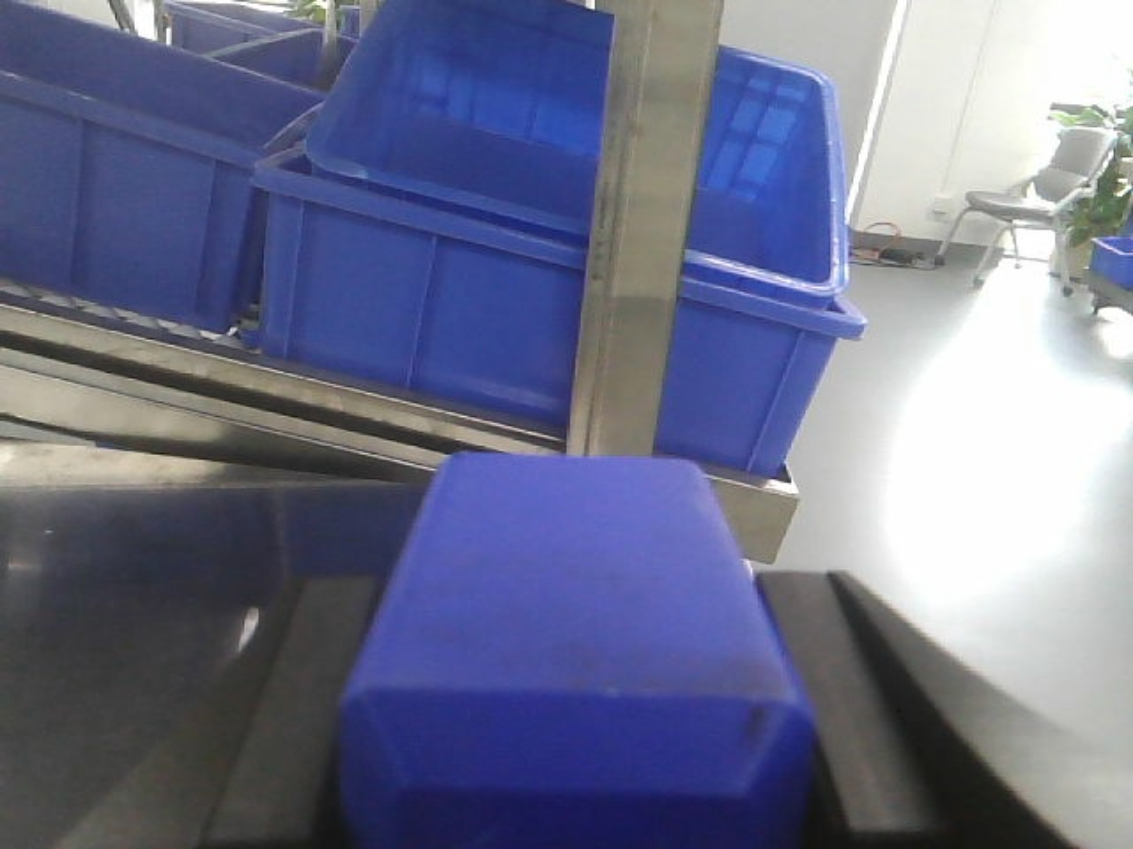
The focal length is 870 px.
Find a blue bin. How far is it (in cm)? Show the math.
Pixel: (572, 680)
Endpoints: (362, 651), (783, 651)
Apparent span = 783 - 362 = 421 px
Physical span ≈ 3.8 cm
Depth = focal length · physical span / apparent span = 870 · 3.8 / 421 = 7.9 cm
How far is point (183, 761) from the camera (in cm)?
7.8
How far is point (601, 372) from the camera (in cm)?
58.4
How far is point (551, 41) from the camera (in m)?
0.846
